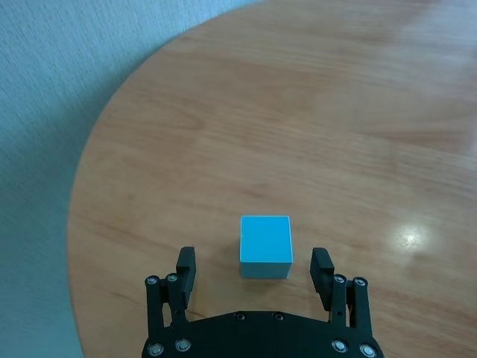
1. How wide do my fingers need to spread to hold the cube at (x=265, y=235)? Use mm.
30 millimetres
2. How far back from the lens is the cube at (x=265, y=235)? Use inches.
6.9 inches
